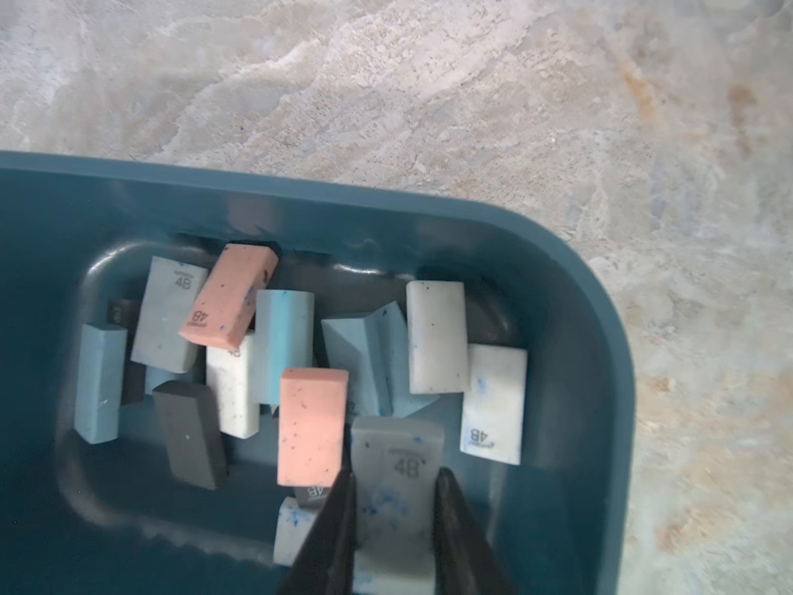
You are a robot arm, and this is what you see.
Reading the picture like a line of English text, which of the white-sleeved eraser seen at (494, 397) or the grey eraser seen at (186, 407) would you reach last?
the white-sleeved eraser
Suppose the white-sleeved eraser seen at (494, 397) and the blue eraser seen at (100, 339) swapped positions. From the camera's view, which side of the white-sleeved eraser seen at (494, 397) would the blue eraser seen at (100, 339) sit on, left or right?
right
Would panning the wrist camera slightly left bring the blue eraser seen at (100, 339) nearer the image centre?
yes
